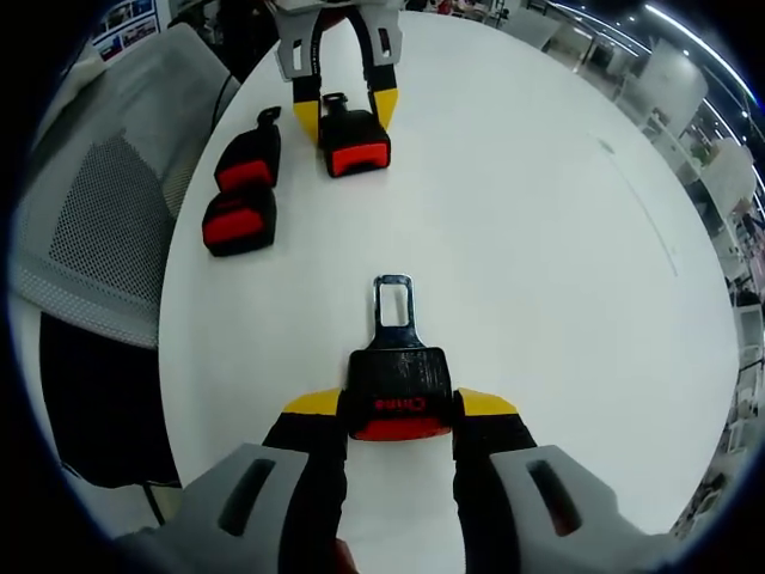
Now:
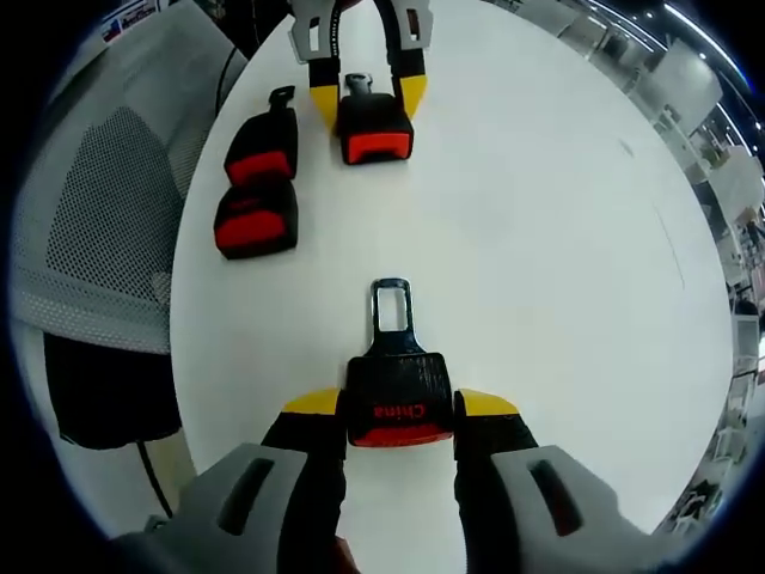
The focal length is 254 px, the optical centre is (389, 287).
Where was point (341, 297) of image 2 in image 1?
[314, 288]
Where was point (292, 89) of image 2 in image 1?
[278, 109]
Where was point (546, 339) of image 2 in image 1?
[529, 327]
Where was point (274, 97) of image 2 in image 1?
[262, 117]
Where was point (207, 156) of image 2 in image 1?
[201, 168]
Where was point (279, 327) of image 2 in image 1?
[256, 317]
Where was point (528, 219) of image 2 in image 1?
[503, 212]
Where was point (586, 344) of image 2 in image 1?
[575, 333]
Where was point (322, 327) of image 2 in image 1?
[296, 316]
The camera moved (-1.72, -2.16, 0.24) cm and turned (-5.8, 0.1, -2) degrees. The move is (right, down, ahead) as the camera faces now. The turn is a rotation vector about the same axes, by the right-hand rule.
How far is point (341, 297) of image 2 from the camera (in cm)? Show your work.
In image 1: (314, 288)
Lens distortion: small
With the camera's turn undone = (314, 288) rotated by (5.8, -0.1, 2) degrees = (314, 260)
Disparity in y = 260 - 297 = -37 px
Pixels from centre = 260 - 287 = -27 px
Depth = (focal length · move down - pixels from centre · move ahead) / disparity = (254 · (-2.16) - (-27) · 0.24) / (-37) = (-548.64 - (-6.48)) / (-37) = -542.16 / (-37) = 14.7 cm
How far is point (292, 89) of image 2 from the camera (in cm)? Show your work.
In image 1: (278, 109)
Lens distortion: too large to triangulate
Depth ≈ 20.0 cm
